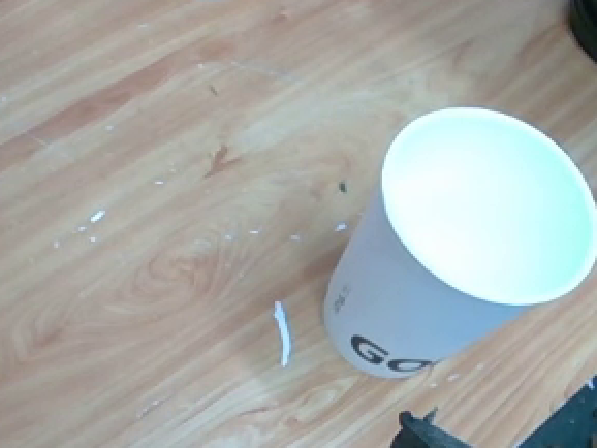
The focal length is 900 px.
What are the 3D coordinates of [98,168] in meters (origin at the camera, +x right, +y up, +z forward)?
(-0.102, 0.028, 0.449)

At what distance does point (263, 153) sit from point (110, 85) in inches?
3.52

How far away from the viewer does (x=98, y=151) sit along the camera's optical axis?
0.454m

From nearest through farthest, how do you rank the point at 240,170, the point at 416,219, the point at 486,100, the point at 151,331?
the point at 416,219 < the point at 151,331 < the point at 240,170 < the point at 486,100

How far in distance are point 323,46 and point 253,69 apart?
0.048 m

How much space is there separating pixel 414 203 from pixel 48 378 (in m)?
0.173

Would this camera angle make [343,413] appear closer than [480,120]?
No

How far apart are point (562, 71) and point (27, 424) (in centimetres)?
38.9

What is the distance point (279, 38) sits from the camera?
0.533 meters

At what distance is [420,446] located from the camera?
13.6 cm

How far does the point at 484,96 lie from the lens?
1.824 feet

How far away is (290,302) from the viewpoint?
1.456 ft

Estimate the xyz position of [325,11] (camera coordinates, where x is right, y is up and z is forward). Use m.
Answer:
(0.013, 0.124, 0.554)

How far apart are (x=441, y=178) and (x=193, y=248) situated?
13.0 cm

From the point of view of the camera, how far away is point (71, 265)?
417 millimetres

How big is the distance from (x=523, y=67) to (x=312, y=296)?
0.721ft

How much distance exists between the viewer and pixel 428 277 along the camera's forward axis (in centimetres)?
34.2

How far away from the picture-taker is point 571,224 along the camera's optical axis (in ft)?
1.221

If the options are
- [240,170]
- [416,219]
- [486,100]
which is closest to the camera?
[416,219]

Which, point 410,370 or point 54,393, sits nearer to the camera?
point 54,393

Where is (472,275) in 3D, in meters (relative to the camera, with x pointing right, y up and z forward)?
(0.064, -0.021, 0.355)

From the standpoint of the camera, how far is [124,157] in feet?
1.500
